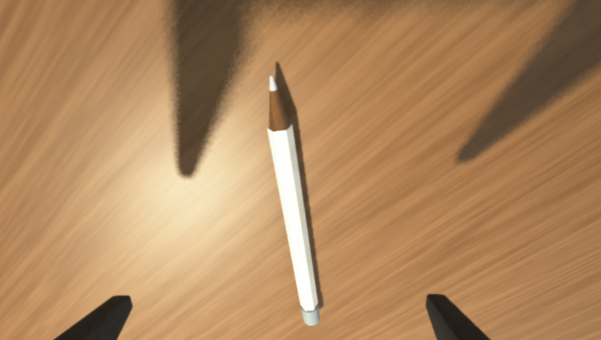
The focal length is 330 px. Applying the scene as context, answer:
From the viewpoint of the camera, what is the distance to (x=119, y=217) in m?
0.13

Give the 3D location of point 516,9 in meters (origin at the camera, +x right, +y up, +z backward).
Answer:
(0.061, 0.045, -0.092)

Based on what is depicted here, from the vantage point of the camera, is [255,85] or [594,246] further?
[594,246]

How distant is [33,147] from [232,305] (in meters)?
0.10

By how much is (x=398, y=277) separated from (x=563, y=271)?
2.99 inches

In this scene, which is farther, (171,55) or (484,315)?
(484,315)

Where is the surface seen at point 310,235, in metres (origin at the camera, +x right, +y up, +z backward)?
(0.004, -0.027, -0.135)

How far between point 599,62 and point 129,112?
148 mm

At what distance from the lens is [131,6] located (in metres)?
0.09

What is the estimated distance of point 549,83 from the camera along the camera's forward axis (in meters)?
0.10

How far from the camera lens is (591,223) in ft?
0.44

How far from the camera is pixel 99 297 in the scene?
0.499 ft

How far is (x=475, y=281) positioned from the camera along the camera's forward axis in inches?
6.00

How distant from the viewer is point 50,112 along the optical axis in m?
0.10

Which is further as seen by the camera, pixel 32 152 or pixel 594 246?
pixel 594 246

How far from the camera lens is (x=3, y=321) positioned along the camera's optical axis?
15.9 centimetres

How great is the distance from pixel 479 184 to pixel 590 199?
47 millimetres

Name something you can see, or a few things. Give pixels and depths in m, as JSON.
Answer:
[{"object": "pencil", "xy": [292, 203], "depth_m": 0.117}]
